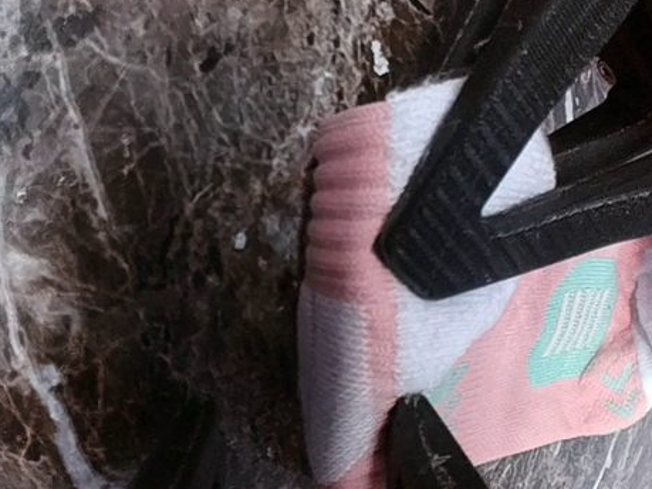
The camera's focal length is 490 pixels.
Operator: Figure out whether the surface at column 263, row 265 or the surface at column 527, row 486 is nearer the camera.
Robot: surface at column 263, row 265
Operator: Figure out whether the surface at column 286, row 282 or the surface at column 384, row 343 is nearer the camera.
Robot: surface at column 384, row 343
Operator: Figure out whether the surface at column 436, row 283 or the surface at column 293, row 317 is nearer the camera.
Robot: surface at column 436, row 283
Operator: So how far is the surface at column 314, row 22 from the surface at column 263, row 265 in metres? Roughly is fine. Digits only.
Robot: 0.05
Operator: Length of the straight line joining the surface at column 293, row 317 and the surface at column 527, row 486 in metres? Roughly is fine. Digits only.
Robot: 0.15
Operator: Let me know whether the surface at column 314, row 22 is farther from the camera than 0.07m.
Robot: Yes.
Operator: Estimate the real-world distance between the surface at column 286, row 282 and the surface at column 384, row 343. Report lengths in metres. Roughly is fine. Digits only.
Robot: 0.03
